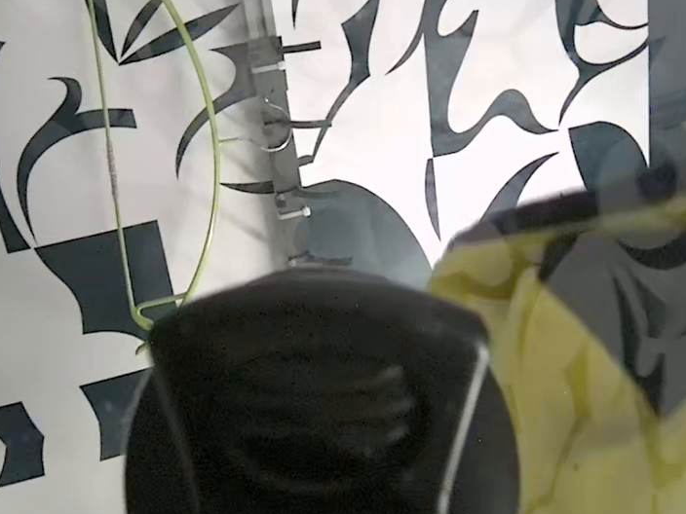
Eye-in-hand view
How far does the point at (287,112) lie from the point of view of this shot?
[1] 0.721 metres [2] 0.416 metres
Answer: [1]
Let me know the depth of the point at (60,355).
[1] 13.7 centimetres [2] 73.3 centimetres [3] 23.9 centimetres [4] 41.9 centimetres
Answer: [2]
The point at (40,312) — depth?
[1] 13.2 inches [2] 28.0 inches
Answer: [2]
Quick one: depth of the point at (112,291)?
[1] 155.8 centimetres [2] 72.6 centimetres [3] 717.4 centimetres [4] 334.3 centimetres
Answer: [2]
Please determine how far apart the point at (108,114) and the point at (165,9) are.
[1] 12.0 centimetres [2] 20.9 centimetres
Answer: [1]
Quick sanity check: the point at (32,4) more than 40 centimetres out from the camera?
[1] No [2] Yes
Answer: [2]
